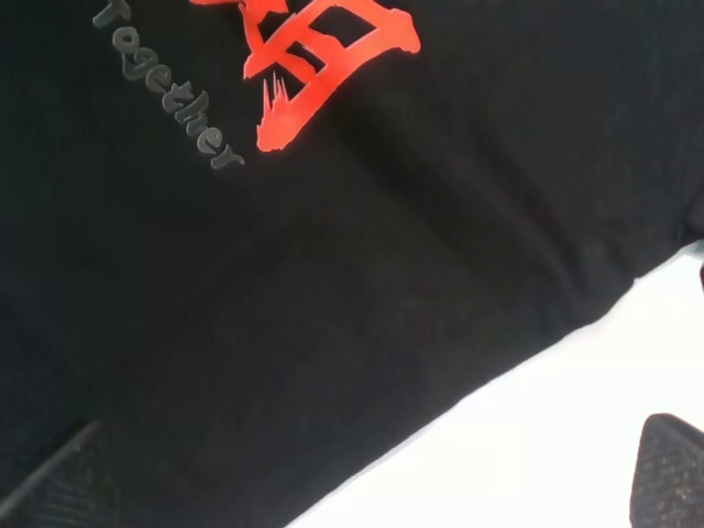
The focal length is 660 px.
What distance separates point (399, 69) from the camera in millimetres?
218

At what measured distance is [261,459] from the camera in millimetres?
241

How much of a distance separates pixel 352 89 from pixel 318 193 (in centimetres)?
3.6

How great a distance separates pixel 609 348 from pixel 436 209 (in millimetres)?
79

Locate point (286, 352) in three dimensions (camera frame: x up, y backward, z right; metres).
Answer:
(-0.030, -0.237, -0.022)

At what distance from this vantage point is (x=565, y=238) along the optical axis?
227mm

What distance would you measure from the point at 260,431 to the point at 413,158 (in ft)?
0.36

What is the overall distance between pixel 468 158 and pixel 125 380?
14.4 cm

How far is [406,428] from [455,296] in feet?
0.17

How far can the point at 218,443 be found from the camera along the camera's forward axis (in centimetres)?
24.1

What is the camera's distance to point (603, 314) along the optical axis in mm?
232

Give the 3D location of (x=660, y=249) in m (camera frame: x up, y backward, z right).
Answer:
(0.007, -0.229, 0.106)

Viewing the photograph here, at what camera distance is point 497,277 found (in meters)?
0.23

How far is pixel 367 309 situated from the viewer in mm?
234

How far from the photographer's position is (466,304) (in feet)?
0.76

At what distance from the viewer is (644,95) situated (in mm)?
220

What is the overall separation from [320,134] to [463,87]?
5.0cm

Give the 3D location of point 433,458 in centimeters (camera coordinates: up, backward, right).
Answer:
(-7.0, -24.5, 3.1)
